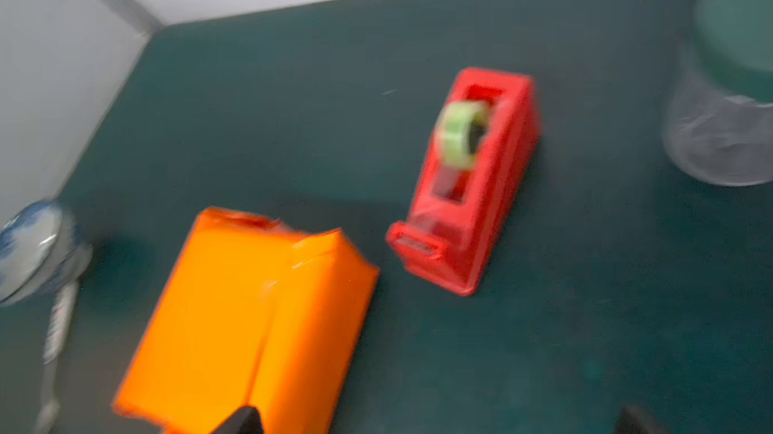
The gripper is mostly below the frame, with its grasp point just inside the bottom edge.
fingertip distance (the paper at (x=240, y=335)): 21.6 cm
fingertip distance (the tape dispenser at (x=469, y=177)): 20.2 cm
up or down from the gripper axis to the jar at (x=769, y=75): up
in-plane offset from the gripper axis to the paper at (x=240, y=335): left: 13.2 cm, then down: 10.2 cm
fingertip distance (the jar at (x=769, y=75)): 22.1 cm
